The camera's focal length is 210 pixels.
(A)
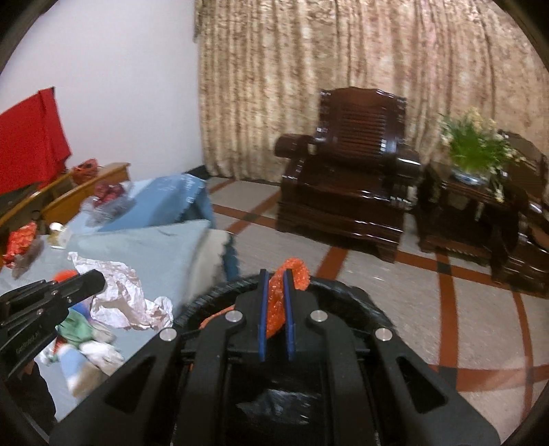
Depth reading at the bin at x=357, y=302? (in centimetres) ~28.3cm.
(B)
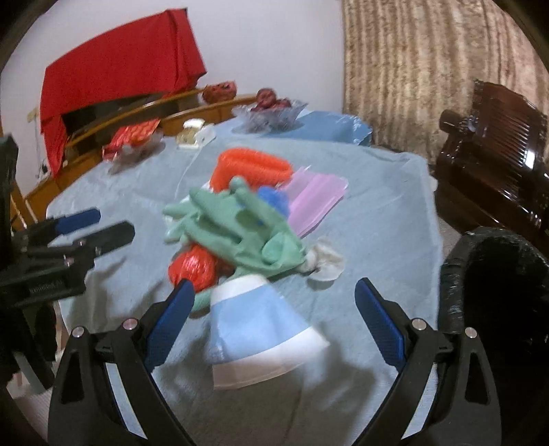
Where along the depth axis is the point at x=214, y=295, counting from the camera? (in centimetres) ~14.5cm.
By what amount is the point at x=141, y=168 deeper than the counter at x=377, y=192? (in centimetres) ~21.6cm.
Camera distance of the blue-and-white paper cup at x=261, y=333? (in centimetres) ~13.0cm.
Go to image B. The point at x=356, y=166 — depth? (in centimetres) ~38.1cm.
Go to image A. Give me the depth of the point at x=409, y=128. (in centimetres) ~129.3cm.
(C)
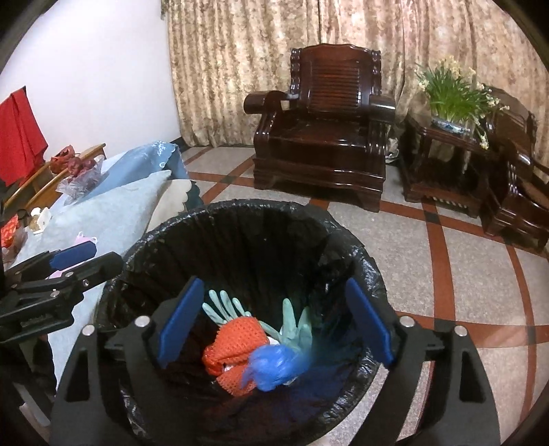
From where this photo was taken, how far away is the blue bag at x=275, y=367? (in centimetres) ~25.6cm.
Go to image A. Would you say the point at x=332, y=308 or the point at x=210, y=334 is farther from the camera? The point at x=332, y=308.
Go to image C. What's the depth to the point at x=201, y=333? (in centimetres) ~34.3cm.
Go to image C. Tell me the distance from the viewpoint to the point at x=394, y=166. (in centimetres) ~150.7cm.
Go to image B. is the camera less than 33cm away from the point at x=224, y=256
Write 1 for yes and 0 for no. 1
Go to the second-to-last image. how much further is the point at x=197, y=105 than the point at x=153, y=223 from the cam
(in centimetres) ~101.8cm.
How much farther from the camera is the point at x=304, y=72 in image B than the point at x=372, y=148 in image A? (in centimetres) 34.4cm.
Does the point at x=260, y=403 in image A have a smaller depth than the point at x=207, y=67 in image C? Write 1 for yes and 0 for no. 1
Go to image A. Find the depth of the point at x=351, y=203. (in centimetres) ~107.9cm.
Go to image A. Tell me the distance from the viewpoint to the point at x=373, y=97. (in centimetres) ~126.1cm.
